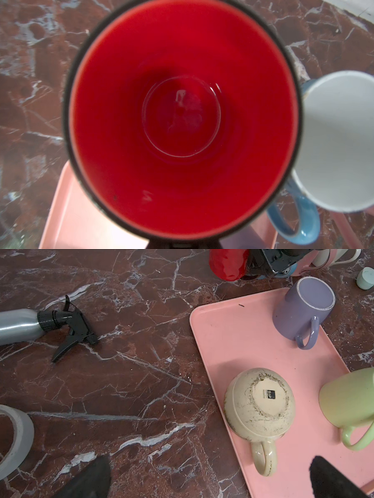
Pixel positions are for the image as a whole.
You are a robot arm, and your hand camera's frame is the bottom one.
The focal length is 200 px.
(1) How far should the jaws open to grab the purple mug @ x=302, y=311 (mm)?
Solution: 80 mm
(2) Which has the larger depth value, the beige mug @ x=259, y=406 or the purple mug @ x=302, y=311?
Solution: the purple mug
